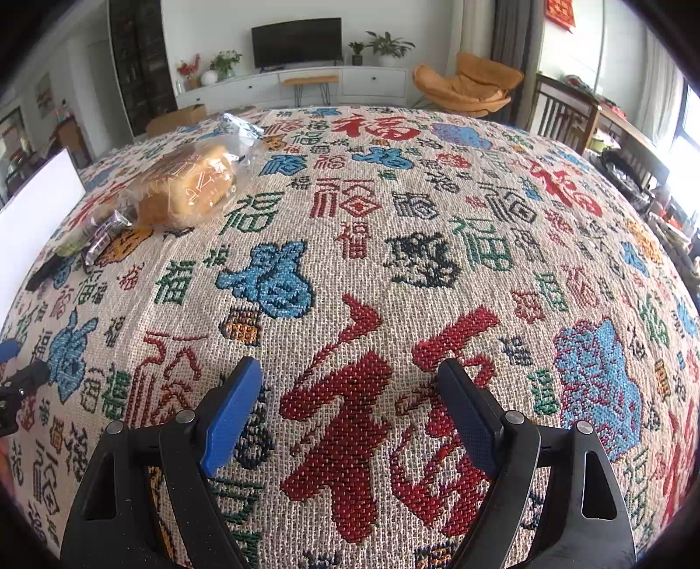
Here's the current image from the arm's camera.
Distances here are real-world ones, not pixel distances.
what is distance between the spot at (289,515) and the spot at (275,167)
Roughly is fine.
roughly 0.27 m
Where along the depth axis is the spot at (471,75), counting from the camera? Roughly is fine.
roughly 1.47 m
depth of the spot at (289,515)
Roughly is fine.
roughly 0.08 m
